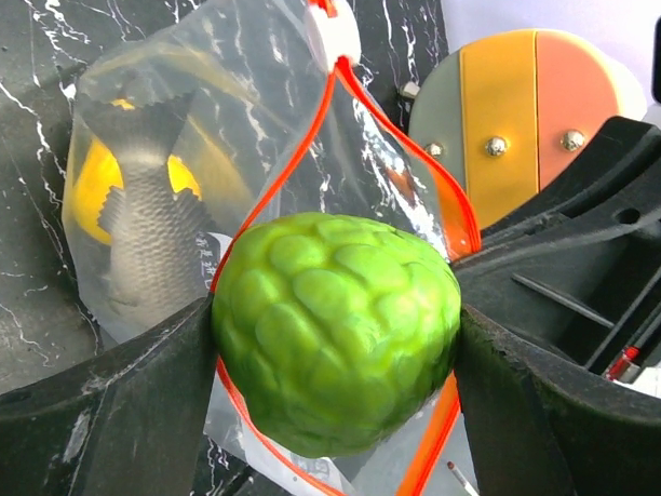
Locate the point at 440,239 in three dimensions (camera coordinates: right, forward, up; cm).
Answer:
(3.9, 16.7, 0.3)

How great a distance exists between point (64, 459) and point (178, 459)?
4.9 cm

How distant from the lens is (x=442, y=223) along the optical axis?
166 mm

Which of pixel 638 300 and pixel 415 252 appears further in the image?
pixel 638 300

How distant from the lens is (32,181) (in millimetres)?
292

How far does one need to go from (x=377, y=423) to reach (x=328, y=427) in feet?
0.038

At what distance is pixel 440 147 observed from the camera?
1.768 ft

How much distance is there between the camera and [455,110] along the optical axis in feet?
1.700

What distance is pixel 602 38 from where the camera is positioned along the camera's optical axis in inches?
23.37

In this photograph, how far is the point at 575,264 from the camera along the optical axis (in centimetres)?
17.6

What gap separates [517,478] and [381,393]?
0.033m

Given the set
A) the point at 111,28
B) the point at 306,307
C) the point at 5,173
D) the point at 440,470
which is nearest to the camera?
the point at 306,307

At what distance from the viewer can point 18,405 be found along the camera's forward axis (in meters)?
0.066

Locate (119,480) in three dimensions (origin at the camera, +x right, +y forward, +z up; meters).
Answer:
(-0.037, 0.082, -0.041)

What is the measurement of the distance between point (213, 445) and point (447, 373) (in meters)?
0.337

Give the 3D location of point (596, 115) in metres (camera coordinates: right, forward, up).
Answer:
(0.254, 0.435, 0.127)

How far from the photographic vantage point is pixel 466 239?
0.168 metres

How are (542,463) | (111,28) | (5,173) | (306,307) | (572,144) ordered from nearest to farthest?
(542,463), (306,307), (5,173), (111,28), (572,144)

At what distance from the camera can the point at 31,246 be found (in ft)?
0.961

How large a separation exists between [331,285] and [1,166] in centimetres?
26.5

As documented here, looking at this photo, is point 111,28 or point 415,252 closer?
point 415,252

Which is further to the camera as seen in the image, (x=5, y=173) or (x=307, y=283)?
(x=5, y=173)

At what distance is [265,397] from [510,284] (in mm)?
103
